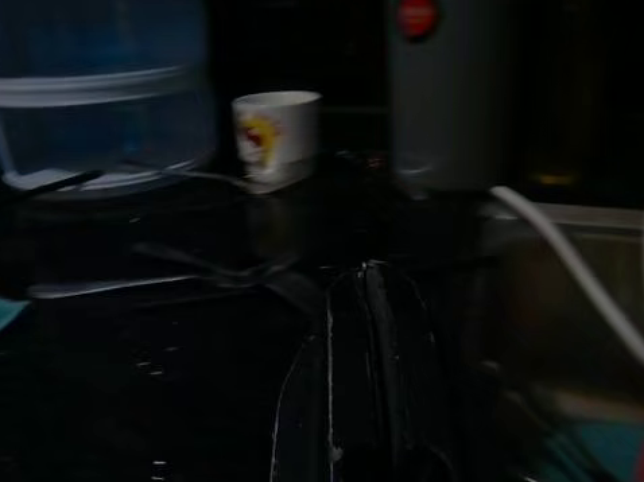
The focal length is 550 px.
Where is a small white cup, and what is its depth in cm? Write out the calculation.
Location: (274, 121)
Edges: (237, 140), (317, 140)
Span in pixels = 317 - 237 = 80 px
Real span ≈ 7.9 cm
Distance = focal length * real span / span in pixels = 550 * 7.9 / 80 = 54.3 cm
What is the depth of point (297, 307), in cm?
33.3
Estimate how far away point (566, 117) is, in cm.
49.8
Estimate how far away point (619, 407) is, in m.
0.51
